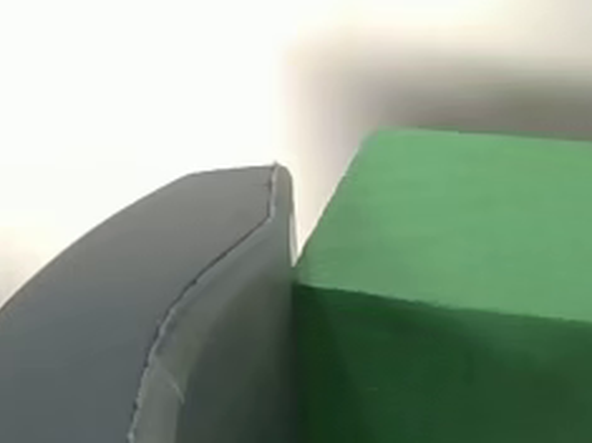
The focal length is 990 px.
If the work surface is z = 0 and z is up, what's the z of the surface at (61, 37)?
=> About 0.0 cm
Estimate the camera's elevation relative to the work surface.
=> About 17.9 cm
